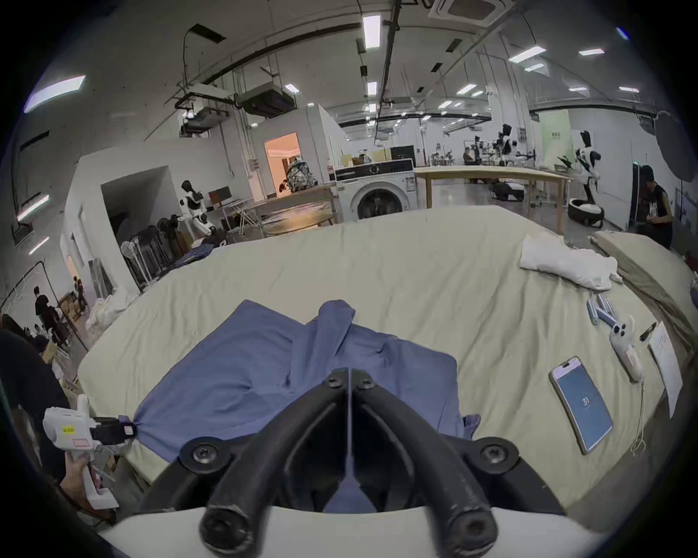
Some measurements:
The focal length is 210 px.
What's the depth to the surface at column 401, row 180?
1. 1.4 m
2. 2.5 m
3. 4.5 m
1
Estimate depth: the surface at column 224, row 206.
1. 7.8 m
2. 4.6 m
2
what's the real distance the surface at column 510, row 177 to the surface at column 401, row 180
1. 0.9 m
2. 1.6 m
1
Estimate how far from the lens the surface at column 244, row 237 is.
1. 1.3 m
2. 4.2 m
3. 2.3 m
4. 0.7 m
2
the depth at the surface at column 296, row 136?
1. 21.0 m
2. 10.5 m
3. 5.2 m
3
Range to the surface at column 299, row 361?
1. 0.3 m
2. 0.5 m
1
